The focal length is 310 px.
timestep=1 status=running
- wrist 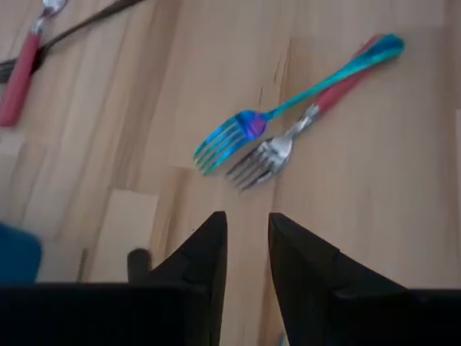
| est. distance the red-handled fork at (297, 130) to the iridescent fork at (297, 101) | 2.4 cm |
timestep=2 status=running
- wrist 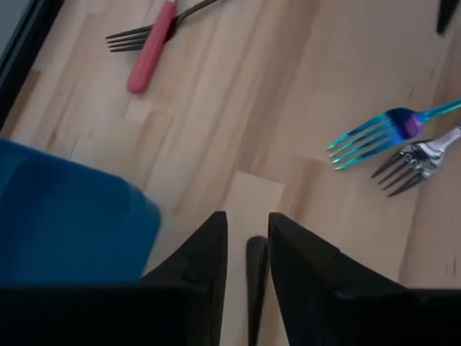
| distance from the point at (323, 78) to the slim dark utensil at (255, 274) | 16.9 cm |
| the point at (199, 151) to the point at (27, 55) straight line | 22.4 cm |
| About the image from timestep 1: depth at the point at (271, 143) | 25.7 cm |
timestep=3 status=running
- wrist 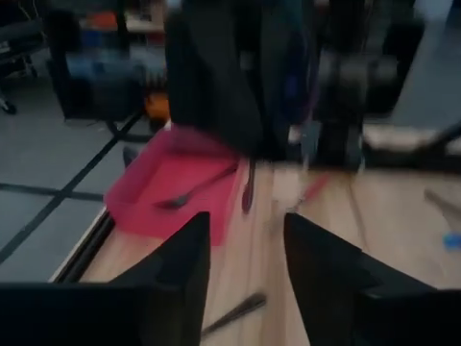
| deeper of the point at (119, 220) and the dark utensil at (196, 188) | the dark utensil at (196, 188) |
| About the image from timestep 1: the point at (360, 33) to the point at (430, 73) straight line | 6.9 cm |
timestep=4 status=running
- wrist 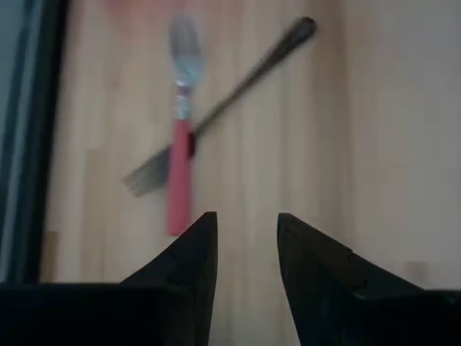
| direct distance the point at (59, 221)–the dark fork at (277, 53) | 24.9 cm |
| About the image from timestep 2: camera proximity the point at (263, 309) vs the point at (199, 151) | the point at (263, 309) |
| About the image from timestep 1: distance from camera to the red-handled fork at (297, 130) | 25.8 cm |
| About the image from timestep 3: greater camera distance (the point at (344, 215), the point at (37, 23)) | the point at (37, 23) |
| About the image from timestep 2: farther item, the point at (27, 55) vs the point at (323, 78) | the point at (27, 55) |
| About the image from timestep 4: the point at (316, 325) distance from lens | 7.5 cm |
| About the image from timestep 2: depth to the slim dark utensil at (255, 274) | 23.0 cm |
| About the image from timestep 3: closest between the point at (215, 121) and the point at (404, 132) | the point at (215, 121) |
